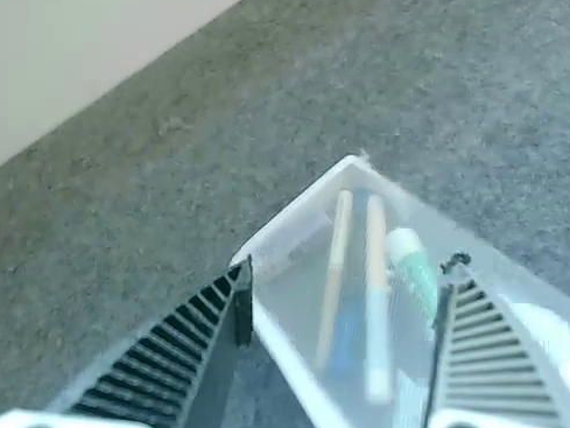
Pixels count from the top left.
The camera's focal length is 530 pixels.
**Give me the depth of the spot at (47, 138).**
Close to 50 centimetres.

**Give me the depth of the spot at (533, 222).**
Close to 34 centimetres.

**Give me the depth of the spot at (498, 0).**
Close to 45 centimetres.

**Give me the depth of the spot at (36, 308).**
Close to 40 centimetres.

**Give me the depth of the spot at (160, 287).**
Close to 38 centimetres.

**Give me the depth of the spot at (471, 83).**
Close to 41 centimetres.

**Could you estimate how far the spot at (236, 273) is from the camera?**
The camera is 14 centimetres from the spot at (236, 273).

